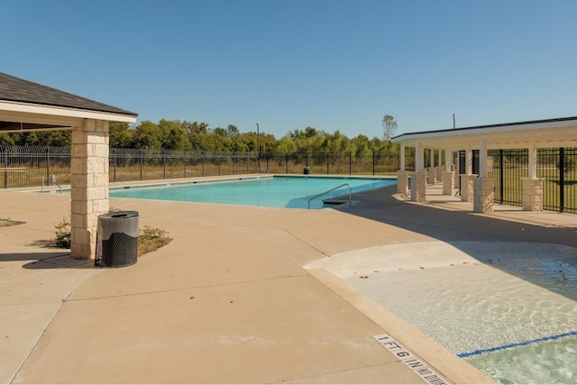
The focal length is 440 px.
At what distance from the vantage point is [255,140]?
5859 cm

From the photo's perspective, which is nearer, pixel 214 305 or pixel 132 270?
pixel 214 305

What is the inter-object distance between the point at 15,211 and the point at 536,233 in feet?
50.6

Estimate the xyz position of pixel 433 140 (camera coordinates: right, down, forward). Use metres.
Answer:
(5.62, -2.03, 17.05)

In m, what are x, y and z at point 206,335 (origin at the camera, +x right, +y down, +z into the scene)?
(-0.79, 1.38, 4.23)

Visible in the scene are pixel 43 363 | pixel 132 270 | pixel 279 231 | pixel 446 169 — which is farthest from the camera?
pixel 446 169

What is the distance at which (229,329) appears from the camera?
4.39 meters

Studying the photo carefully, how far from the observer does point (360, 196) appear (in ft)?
67.6

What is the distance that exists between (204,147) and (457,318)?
48.5 m

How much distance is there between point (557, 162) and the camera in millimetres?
30797

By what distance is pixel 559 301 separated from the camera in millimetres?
6102

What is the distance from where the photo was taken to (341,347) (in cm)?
396

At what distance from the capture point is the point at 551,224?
38.7 feet

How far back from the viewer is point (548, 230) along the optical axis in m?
10.8

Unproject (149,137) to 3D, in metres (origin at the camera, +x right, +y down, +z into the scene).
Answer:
(-14.61, -5.77, 46.06)

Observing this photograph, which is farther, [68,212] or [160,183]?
[160,183]

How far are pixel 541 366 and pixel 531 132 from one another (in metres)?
9.38

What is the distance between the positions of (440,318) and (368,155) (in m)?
41.7

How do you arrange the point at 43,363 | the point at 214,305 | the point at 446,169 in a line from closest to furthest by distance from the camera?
the point at 43,363, the point at 214,305, the point at 446,169

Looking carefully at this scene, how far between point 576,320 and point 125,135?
46.5 m

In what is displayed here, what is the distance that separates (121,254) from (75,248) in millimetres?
1247

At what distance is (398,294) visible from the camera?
21.2 ft

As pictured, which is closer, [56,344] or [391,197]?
[56,344]
